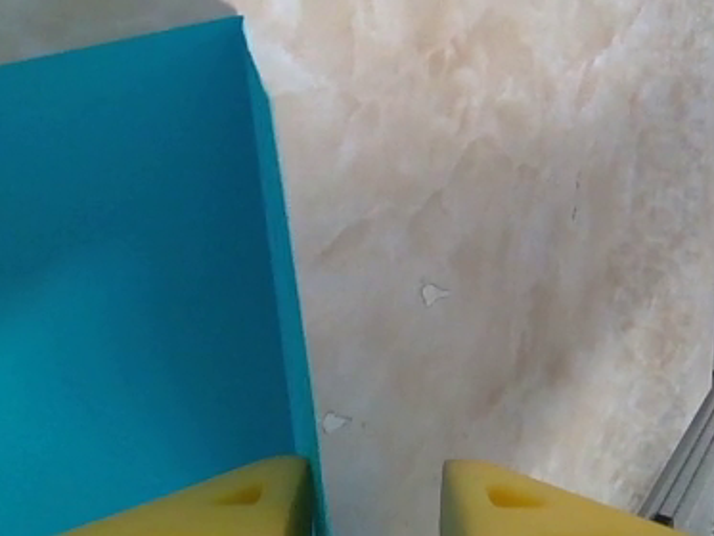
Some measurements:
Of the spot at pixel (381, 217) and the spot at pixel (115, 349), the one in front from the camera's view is the spot at pixel (115, 349).
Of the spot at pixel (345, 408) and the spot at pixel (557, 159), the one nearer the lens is the spot at pixel (345, 408).
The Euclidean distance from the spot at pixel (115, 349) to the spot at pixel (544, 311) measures 8.0 in.
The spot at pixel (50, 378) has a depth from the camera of 4.9 in.
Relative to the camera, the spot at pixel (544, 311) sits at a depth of 11.8 in.
